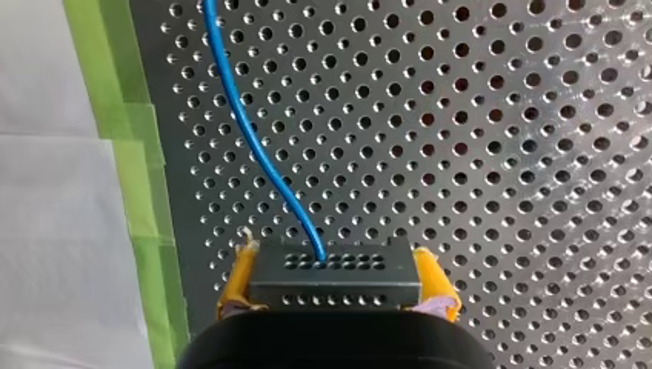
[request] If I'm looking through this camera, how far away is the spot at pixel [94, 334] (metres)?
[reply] About 0.44 metres
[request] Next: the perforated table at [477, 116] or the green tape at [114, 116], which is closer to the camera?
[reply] The perforated table
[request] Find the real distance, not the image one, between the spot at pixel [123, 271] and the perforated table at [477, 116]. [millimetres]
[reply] About 313 millimetres
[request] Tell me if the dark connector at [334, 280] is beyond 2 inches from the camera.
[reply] Yes
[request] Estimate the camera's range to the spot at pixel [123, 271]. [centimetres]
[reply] About 40 centimetres
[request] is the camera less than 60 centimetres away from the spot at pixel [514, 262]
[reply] Yes
